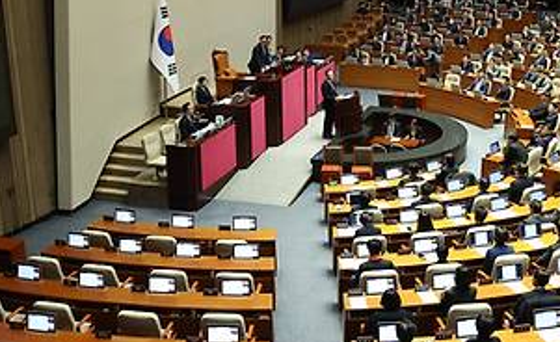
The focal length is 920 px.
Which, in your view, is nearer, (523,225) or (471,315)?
(471,315)

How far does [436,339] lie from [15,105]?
7.26 metres

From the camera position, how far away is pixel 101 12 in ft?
47.3

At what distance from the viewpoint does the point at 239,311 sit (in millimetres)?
9159

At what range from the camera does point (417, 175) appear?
14.9 metres

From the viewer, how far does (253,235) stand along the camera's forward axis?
38.2 feet

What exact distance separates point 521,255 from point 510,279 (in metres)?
0.31

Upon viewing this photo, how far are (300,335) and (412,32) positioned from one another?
58.5 feet

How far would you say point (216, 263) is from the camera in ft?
35.1

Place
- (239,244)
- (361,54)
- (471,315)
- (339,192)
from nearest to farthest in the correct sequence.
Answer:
1. (471,315)
2. (239,244)
3. (339,192)
4. (361,54)

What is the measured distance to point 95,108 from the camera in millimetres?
14490

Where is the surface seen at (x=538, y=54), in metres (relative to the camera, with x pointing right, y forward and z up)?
(6.36, 23.03, 2.86)

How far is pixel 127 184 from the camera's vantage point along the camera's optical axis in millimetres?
14715

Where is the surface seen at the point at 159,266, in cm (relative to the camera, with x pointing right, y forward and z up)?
(-140, 1055, -111)

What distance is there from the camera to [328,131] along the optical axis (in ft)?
58.1

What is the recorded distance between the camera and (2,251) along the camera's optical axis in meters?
11.2

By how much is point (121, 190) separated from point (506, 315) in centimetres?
750

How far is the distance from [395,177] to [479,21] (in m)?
14.4

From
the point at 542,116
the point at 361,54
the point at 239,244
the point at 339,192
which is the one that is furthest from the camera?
the point at 361,54

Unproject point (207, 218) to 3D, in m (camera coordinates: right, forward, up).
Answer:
(-1.11, 13.99, -0.72)

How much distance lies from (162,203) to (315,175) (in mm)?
2788

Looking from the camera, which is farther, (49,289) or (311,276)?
(311,276)

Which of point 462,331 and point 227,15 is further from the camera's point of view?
point 227,15
